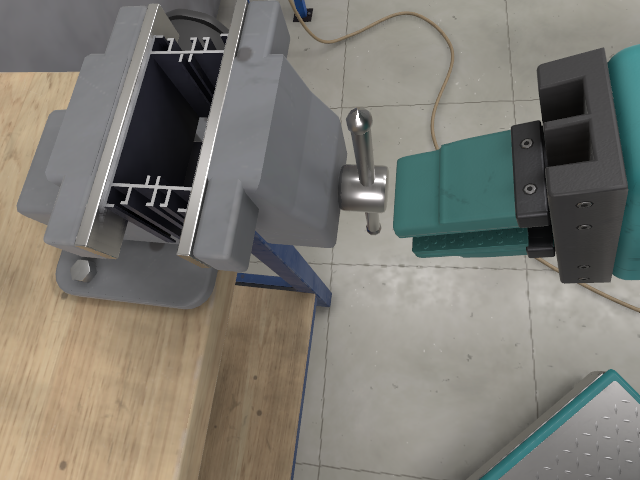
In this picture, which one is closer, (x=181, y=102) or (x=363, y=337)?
(x=181, y=102)

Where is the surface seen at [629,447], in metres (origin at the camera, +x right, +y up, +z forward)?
(0.649, -0.435, 0.858)

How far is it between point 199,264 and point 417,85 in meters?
1.338

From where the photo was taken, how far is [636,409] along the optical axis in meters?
0.876

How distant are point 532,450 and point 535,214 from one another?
952mm

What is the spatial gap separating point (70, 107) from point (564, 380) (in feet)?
3.913

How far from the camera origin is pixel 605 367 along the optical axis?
103.1 centimetres

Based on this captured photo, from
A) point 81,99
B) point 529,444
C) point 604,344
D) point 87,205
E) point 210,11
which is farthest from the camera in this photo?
point 210,11

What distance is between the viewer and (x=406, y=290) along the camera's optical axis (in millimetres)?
1171

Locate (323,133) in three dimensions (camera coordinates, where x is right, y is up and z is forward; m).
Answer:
(0.002, 0.061, 0.235)

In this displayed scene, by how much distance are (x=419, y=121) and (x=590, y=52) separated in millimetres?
1253

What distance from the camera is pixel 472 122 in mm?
1291

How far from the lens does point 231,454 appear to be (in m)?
0.888

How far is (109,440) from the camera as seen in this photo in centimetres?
28.6

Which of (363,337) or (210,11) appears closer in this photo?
(363,337)

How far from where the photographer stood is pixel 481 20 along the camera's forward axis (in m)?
1.397

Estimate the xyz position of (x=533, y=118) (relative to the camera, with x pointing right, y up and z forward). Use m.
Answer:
(0.658, 0.374, 1.260)

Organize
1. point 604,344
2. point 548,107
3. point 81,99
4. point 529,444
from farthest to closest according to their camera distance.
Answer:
point 604,344
point 529,444
point 81,99
point 548,107

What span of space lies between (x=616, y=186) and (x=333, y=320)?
1094 mm

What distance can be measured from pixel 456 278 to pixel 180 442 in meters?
1.003

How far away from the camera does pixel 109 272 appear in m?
0.310

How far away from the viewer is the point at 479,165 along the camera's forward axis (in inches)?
6.59

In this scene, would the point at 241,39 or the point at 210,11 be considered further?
the point at 210,11
